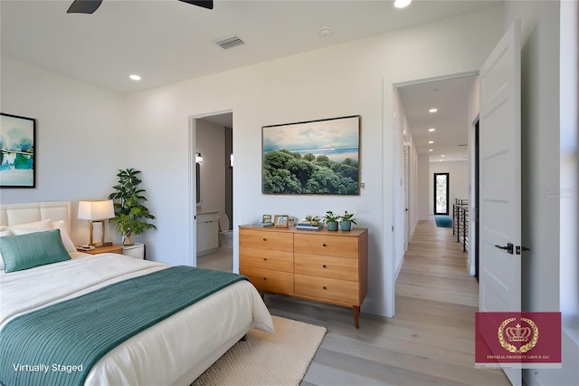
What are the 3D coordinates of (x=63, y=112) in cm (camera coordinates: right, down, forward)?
(-316, -112, 369)

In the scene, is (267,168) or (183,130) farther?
(183,130)

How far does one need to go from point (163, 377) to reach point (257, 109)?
9.60 feet

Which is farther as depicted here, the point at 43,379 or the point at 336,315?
the point at 336,315

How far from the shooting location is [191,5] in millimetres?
2312

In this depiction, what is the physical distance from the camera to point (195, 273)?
2.31m

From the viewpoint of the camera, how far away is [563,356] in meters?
1.39

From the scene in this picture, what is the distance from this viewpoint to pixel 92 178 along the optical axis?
402 centimetres

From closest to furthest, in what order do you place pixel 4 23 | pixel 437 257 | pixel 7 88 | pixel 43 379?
1. pixel 43 379
2. pixel 4 23
3. pixel 7 88
4. pixel 437 257

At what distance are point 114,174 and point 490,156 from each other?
4995mm

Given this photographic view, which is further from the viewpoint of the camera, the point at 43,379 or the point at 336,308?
the point at 336,308

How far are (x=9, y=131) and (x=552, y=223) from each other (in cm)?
524

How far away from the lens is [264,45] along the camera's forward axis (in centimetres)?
299

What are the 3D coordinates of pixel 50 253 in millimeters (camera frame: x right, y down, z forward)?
(-2331, 586, 2570)

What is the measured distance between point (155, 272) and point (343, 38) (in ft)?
9.85

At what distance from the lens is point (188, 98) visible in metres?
3.96

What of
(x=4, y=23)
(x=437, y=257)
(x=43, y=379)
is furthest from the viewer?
(x=437, y=257)

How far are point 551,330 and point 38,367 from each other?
2697 mm

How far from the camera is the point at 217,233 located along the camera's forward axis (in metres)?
5.79

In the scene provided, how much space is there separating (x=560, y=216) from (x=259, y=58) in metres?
3.19

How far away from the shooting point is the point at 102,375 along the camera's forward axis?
1139 mm

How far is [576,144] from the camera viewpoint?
1.40 m

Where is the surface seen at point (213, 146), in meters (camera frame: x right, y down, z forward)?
(-1.77, -1.09, 6.20)
